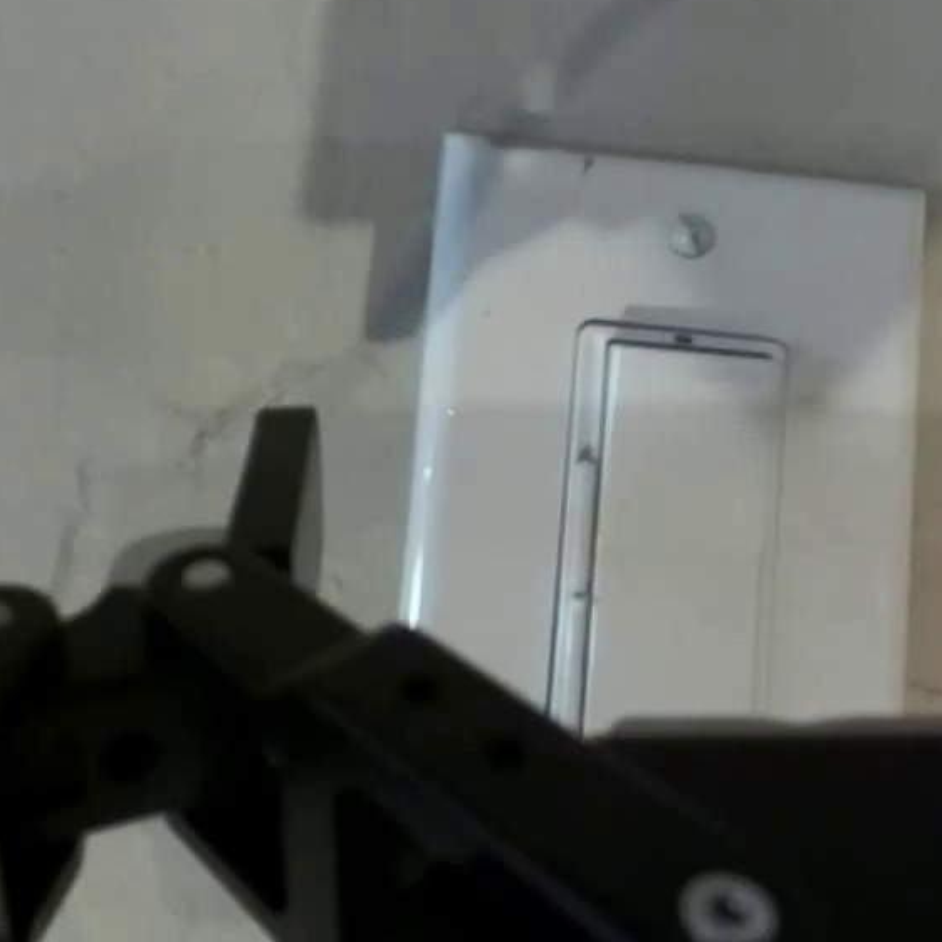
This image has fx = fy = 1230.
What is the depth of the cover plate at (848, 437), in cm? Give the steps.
Physical size ~ 7.8 cm
Edge pixels: (417, 426), (916, 460)
Apparent size = sqrt((916 - 417)**2 + (460 - 426)**2) = 500 px
Depth = focal length * physical size / apparent size = 1230 * 7.8 / 500 = 19.2 cm
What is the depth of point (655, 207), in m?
0.190
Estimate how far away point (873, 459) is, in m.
0.190
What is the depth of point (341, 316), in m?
0.191
